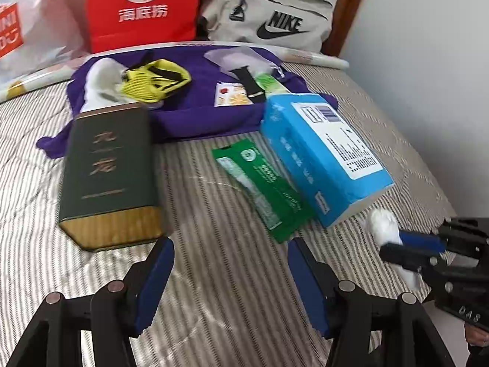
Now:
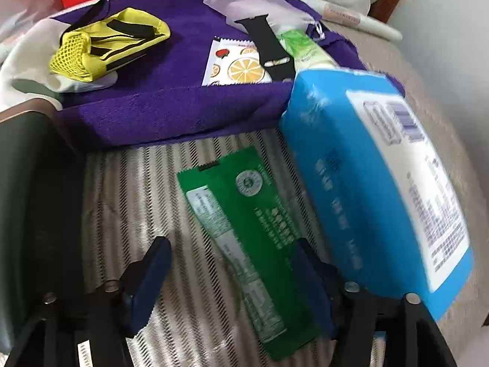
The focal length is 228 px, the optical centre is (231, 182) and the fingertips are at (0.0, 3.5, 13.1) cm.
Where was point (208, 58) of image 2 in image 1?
[215, 94]
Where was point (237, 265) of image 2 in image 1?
[249, 190]
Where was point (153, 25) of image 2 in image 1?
[180, 72]
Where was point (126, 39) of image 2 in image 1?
[166, 80]
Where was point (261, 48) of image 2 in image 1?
[246, 87]
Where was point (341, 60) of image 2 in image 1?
[294, 89]
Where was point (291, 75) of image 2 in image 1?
[264, 100]
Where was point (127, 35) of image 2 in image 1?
[165, 77]
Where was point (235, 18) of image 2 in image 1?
[228, 68]
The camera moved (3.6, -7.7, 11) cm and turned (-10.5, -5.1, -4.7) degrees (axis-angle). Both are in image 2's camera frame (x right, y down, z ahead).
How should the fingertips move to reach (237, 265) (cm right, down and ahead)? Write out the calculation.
In image 1: (249, 190)
Lens distortion: small
With the camera's turn undone = (249, 190) rotated by (10.5, 5.1, 4.7) degrees = (271, 150)
Parallax in y = 150 - 265 = -115 px
Pixels from centre = 150 - 182 = -32 px
Depth = (focal length * move down - pixels from centre * move ahead) / parallax = (228 * (-7.7) - (-32) * 11) / (-115) = (-1755.6 - (-352)) / (-115) = -1403.6 / (-115) = 12.2 cm
Right of the camera ≈ 0.3 cm
Down from the camera ≈ 4.7 cm
From the fingertips = (right, down, depth) - fingertips = (0.3, 4.7, 12.2) - (0.0, 3.5, 13.1) = (0.3, 1.2, -0.9) cm
Between the fingers? yes
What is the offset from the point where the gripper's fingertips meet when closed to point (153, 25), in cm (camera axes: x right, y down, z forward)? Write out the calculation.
In image 1: (180, 72)
Lens distortion: too large to triangulate
Depth ≈ 16.1 cm
Right of the camera ≈ -7.1 cm
Down from the camera ≈ -14.2 cm
From the fingertips = (right, down, depth) - fingertips = (-7.1, -14.2, 16.1) - (0.0, 3.5, 13.1) = (-7.1, -17.7, 3.0) cm
Between the fingers? no
